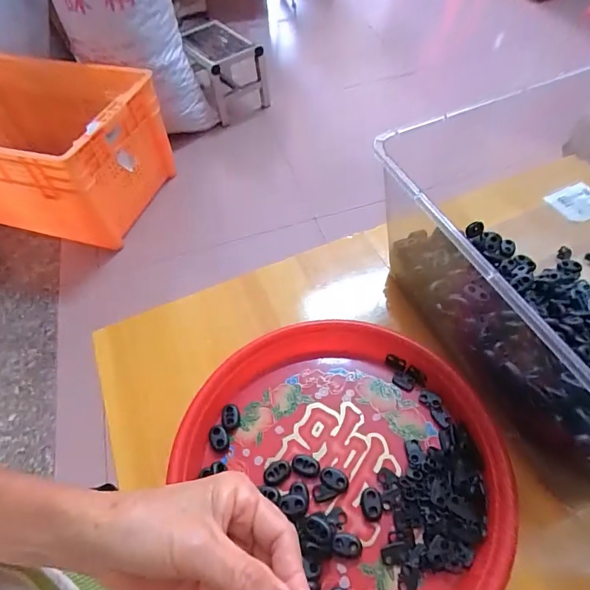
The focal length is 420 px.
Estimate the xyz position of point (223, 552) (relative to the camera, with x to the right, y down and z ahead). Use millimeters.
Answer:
(-37, 134, 221)

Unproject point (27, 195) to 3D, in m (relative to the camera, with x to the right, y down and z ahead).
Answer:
(-0.831, -0.308, 1.313)

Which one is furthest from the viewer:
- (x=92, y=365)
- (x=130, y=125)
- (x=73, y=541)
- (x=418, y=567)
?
(x=130, y=125)

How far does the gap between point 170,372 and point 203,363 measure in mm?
36

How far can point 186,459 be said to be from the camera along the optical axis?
1.057 feet

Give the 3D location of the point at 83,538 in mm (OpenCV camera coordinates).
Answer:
(-115, 133, 231)

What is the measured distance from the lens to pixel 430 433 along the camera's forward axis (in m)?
0.33

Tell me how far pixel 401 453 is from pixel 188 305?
24.1 centimetres

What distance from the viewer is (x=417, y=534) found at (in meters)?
0.29

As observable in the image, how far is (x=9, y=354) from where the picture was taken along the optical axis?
1007 millimetres

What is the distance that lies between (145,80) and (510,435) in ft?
4.10

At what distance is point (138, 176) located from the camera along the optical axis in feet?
3.92

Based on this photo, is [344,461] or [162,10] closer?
[344,461]

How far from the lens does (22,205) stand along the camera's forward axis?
53.04 inches

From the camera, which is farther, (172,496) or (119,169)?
(119,169)

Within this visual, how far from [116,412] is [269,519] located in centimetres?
26.6

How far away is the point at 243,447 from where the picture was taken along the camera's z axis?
13.34 inches

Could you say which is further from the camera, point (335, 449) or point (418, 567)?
point (335, 449)

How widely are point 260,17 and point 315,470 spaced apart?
2547mm

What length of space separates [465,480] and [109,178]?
1.14 meters

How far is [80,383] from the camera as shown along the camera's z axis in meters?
1.01

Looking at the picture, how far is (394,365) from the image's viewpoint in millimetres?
371

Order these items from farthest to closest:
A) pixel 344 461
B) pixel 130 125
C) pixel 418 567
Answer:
1. pixel 130 125
2. pixel 344 461
3. pixel 418 567
